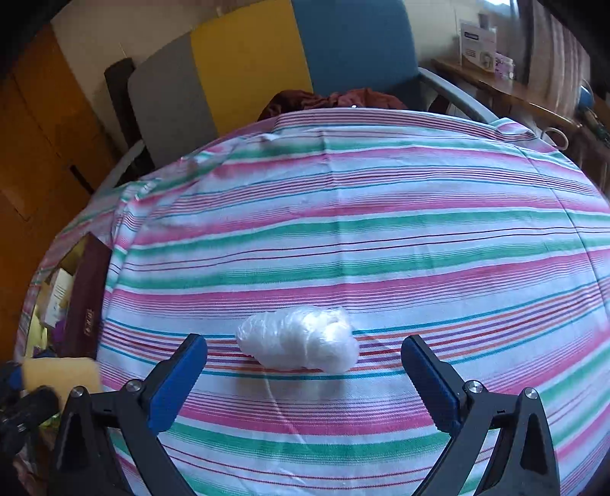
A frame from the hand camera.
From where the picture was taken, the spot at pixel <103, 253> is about 248 millimetres away.
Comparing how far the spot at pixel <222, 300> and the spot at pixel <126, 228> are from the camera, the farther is the spot at pixel <126, 228>.
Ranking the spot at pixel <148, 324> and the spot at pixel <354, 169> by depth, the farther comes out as the spot at pixel <354, 169>.
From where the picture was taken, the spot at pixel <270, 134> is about 278 millimetres away.
